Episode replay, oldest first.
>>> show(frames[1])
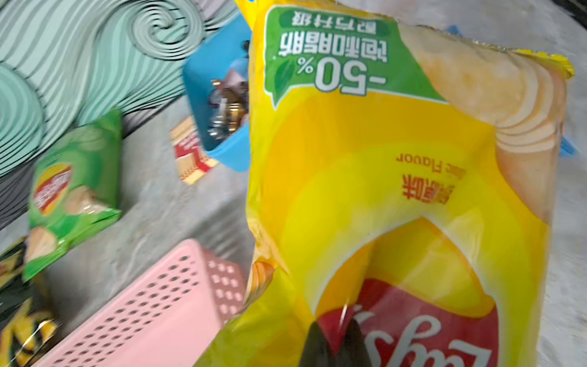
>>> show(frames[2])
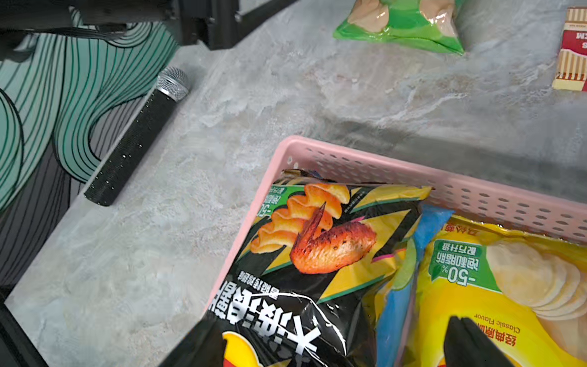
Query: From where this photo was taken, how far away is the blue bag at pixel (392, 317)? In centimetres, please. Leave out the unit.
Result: 27.4
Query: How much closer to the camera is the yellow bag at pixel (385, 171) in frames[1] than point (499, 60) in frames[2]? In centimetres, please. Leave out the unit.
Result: 26.5
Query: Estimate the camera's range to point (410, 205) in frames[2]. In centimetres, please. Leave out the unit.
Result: 25.6
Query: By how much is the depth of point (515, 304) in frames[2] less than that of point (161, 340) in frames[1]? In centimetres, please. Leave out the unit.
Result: 18.0
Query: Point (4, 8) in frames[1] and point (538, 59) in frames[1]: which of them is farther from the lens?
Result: point (4, 8) in frames[1]
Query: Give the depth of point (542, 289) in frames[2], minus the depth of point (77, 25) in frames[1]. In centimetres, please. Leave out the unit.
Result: -26.7
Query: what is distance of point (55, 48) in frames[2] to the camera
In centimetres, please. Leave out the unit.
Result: 55.2
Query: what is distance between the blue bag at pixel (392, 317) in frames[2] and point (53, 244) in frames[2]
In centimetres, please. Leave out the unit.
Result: 54.5
